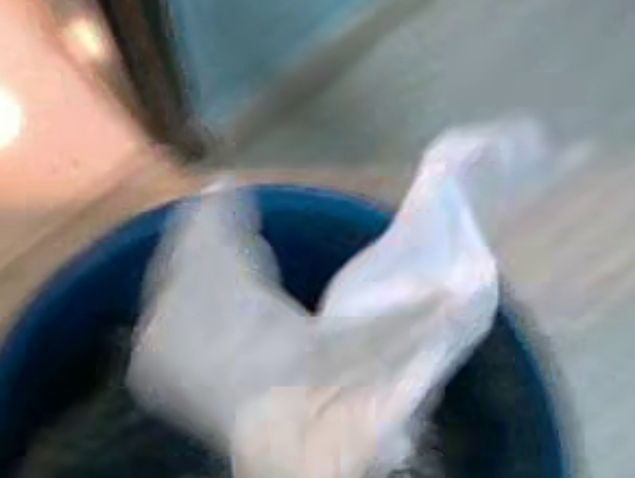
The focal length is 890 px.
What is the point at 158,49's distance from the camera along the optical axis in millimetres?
537

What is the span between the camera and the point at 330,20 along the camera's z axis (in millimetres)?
742

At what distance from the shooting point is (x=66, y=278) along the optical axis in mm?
431

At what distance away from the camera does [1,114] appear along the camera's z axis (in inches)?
28.33

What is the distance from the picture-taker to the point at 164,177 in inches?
27.80

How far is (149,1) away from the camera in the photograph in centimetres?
50.3

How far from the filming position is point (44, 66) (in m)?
0.737

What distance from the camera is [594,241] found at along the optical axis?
0.758 metres
